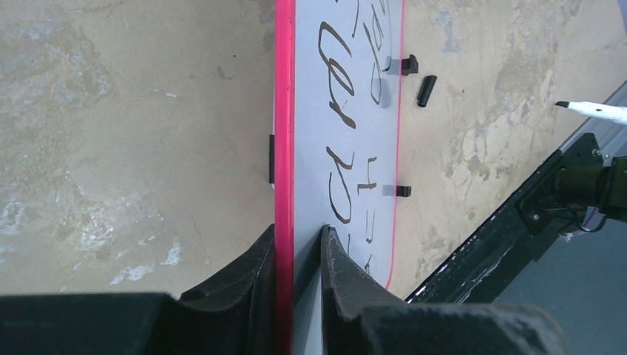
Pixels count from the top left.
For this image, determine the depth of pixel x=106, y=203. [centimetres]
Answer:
Maybe 29.7 centimetres.
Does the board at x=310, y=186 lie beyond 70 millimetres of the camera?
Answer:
Yes.
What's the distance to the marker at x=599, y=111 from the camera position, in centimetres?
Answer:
18.4 centimetres.
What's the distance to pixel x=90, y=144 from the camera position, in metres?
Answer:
Maybe 0.288 metres.
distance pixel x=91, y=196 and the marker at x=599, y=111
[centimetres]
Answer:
About 39.5 centimetres apart.
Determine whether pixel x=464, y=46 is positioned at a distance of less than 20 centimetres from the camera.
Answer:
No.
